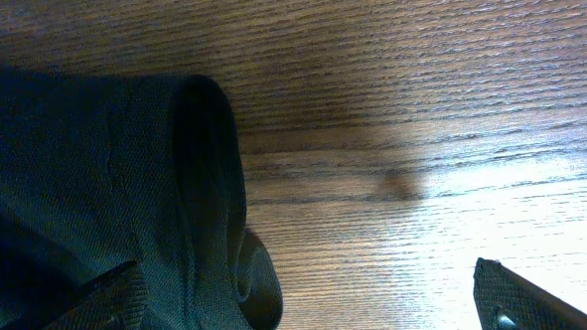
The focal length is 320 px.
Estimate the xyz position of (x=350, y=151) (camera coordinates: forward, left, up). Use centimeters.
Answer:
(11.8, -2.1, 0.5)

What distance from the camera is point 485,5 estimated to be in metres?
0.099

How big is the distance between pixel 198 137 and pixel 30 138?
52 mm

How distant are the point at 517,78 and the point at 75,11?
15.5cm

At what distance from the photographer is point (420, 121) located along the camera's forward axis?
0.111 meters

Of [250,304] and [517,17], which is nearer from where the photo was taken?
[517,17]

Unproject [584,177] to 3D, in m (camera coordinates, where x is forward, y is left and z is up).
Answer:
(0.110, -0.102, -0.004)

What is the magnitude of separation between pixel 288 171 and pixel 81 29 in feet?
0.301

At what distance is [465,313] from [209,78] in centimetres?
13.7

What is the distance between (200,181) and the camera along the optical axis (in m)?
0.109

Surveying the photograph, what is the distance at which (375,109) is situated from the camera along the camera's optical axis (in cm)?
11.2

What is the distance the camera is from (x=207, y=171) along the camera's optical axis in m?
0.111

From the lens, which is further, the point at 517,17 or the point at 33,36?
the point at 33,36

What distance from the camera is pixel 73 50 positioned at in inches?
4.73

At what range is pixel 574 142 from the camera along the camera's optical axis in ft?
0.351

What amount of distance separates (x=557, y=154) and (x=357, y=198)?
0.070 m

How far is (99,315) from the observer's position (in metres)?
0.075

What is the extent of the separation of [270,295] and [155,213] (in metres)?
0.060

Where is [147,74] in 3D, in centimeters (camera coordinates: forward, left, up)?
(11.9, 5.4, 3.4)

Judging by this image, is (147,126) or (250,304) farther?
(250,304)

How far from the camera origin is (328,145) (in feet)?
0.387
